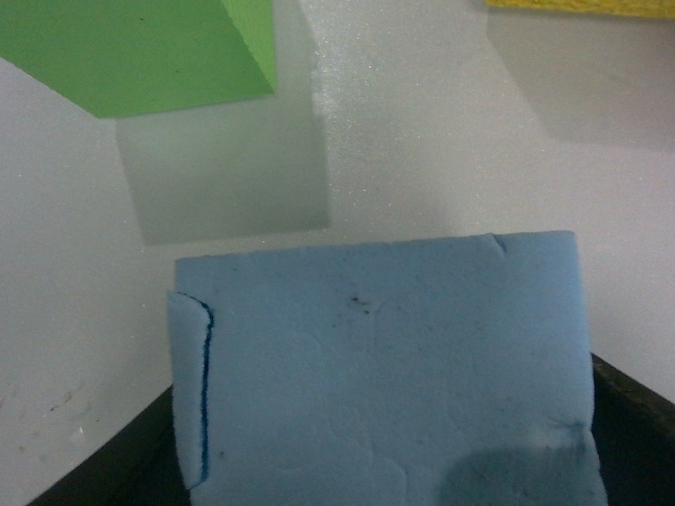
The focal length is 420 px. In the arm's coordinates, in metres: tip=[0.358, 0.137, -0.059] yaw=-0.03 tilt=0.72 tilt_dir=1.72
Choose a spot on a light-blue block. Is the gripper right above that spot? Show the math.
Light-blue block: pixel (413, 373)
Where the gripper would land: (370, 352)
Error right in the image: about 0.008 m
Error up in the image: about -0.002 m
Image right, in the arm's axes = (cos(yaw), sin(yaw)) = (cos(-0.03), sin(-0.03)) = (1.000, -0.030)
Image up, in the arm's axes = (-sin(yaw), cos(yaw)) = (0.030, 1.000)
Move = error right * image right + error up * image up = 0.008 * (1.000, -0.030) + (-0.002) * (0.030, 1.000) = (0.008, -0.002) m
New position = tip + move = (0.358, 0.137) + (0.008, -0.002) = (0.366, 0.135) m
Distance to move = sqrt(0.008^2 + (-0.002)^2) = 0.008 m
Lined up (within 0.02 m)? 0.008 < 0.02, so yes
